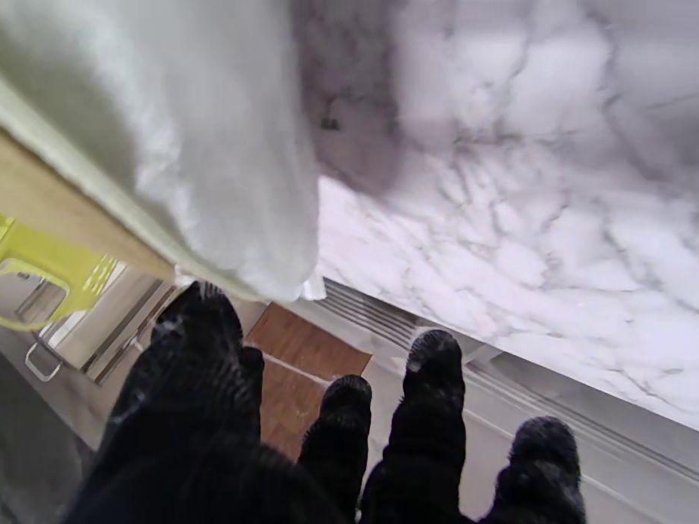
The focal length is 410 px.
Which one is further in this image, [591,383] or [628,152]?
[591,383]

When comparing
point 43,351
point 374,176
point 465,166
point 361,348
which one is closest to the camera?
point 465,166

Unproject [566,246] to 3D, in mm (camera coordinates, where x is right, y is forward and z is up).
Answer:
(110, 227, 8)

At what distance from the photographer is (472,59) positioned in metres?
0.155

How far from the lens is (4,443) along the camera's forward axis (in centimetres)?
53.1

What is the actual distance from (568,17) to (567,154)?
0.191 feet

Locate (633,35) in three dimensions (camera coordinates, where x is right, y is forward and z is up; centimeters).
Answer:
(7.8, 12.6, 6.3)

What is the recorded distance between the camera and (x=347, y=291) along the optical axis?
52.1cm

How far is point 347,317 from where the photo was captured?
0.517m

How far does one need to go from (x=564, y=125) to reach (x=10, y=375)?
0.780m

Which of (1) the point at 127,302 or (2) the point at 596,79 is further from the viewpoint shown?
(1) the point at 127,302

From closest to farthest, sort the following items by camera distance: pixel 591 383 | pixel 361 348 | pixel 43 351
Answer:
pixel 591 383, pixel 361 348, pixel 43 351

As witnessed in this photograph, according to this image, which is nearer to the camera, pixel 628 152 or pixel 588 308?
pixel 628 152

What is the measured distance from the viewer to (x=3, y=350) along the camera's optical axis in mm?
611

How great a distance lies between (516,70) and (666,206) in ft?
0.272

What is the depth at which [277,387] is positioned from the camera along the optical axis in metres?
0.512

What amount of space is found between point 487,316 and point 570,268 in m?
0.128

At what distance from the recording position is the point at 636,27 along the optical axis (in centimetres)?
12.4

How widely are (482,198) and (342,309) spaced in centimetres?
32.0

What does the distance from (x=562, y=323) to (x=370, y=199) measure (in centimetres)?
16.2

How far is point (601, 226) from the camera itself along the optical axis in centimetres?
20.2

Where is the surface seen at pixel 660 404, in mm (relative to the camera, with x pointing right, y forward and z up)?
(247, 354, -115)

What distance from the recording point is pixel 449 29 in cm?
14.8
